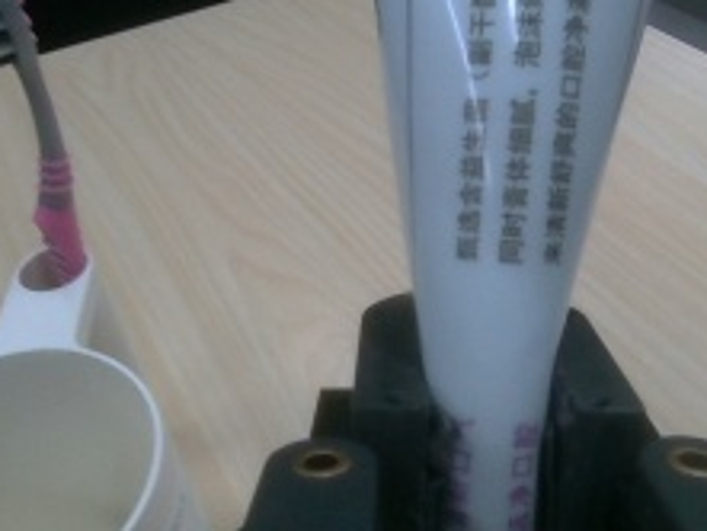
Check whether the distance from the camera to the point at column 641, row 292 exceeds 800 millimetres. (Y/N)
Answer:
N
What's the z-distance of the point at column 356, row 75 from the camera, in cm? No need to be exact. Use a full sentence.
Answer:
Looking through the camera, the point at column 356, row 75 is about 47 centimetres away.
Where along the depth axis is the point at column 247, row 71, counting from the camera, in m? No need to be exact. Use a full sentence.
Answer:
In camera coordinates, the point at column 247, row 71 has a depth of 0.48 metres.
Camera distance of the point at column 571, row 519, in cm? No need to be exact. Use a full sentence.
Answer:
The estimated depth of the point at column 571, row 519 from the camera is 8 centimetres.
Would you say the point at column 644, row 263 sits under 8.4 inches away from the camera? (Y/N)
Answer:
N
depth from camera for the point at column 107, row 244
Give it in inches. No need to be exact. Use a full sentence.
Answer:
The camera is separated from the point at column 107, row 244 by 14 inches.
